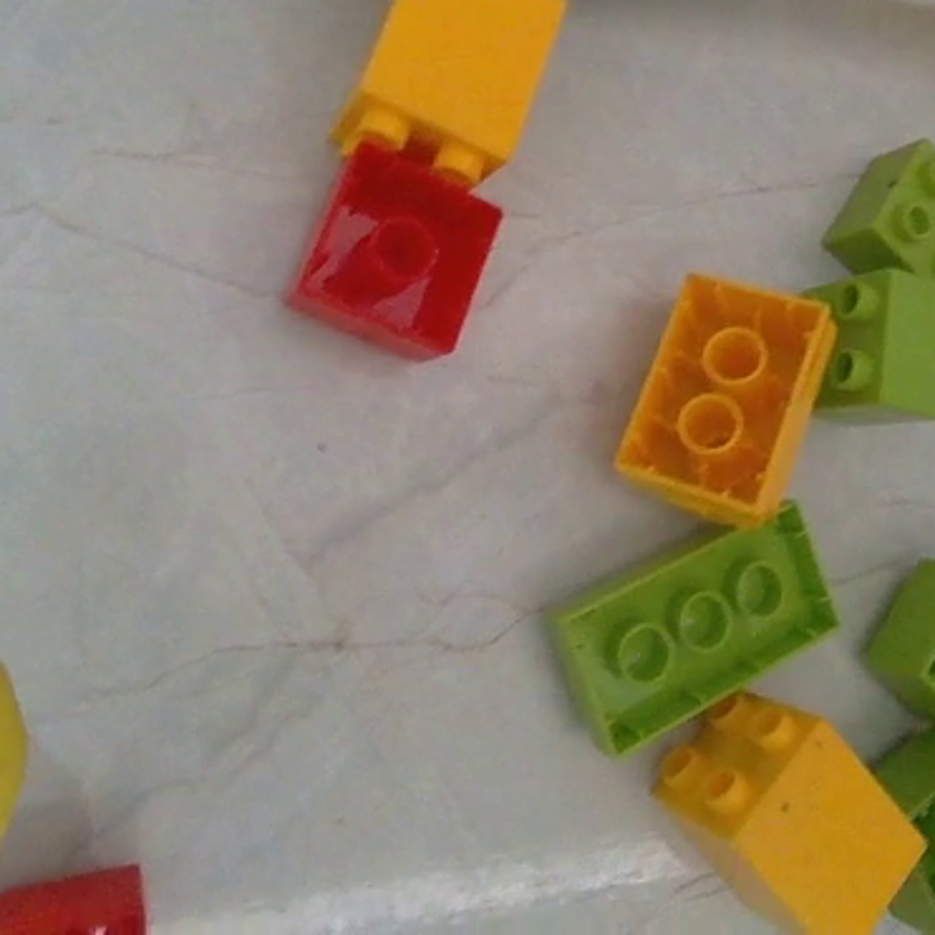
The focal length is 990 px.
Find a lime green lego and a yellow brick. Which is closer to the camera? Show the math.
Lime green lego: pixel (679, 631), depth: about 21.1 cm
Yellow brick: pixel (449, 84), depth: about 18.7 cm
Comparison: 18.7 < 21.1
Closer to the camera: yellow brick
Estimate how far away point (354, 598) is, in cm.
19.9
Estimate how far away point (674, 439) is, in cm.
21.9
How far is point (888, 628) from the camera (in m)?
0.238
